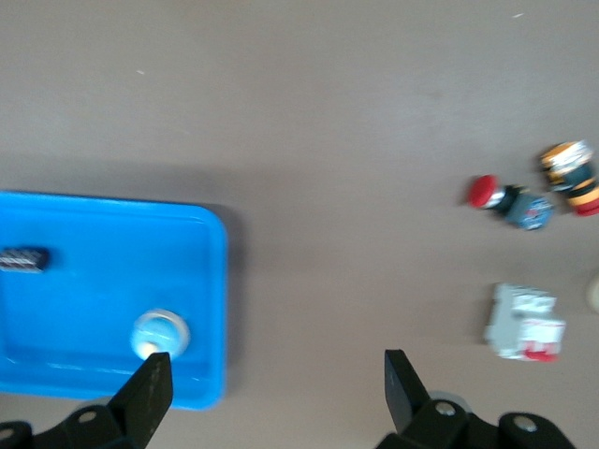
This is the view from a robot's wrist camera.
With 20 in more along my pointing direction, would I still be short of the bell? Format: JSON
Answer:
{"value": false}
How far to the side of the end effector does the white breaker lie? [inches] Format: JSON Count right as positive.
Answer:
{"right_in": 9.7}
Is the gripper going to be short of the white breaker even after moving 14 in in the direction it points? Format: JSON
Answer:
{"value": false}
